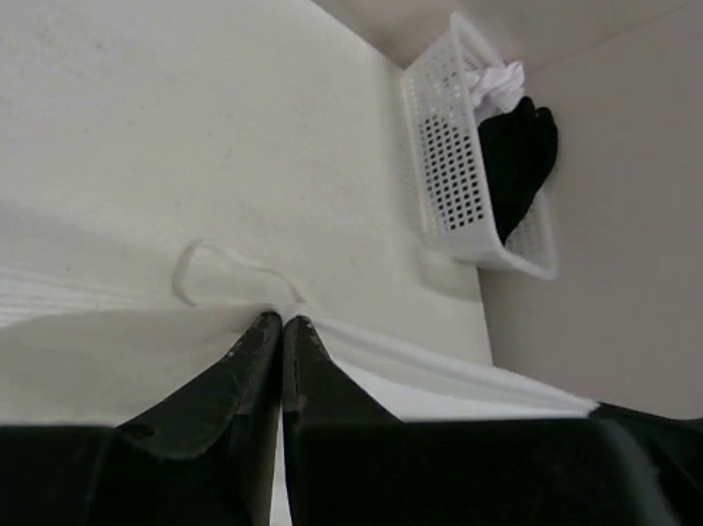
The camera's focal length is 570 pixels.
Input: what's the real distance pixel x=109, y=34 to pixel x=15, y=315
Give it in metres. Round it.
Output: roughly 0.23 m
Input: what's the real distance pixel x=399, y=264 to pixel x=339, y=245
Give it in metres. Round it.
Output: roughly 0.12 m
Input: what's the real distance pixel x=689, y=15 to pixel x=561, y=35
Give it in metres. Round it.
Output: roughly 0.16 m
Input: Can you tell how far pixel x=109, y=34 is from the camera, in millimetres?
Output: Approximately 412 mm.
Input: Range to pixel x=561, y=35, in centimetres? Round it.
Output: Roughly 85 cm from the viewpoint.
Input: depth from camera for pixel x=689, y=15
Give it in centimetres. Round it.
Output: About 82 cm.
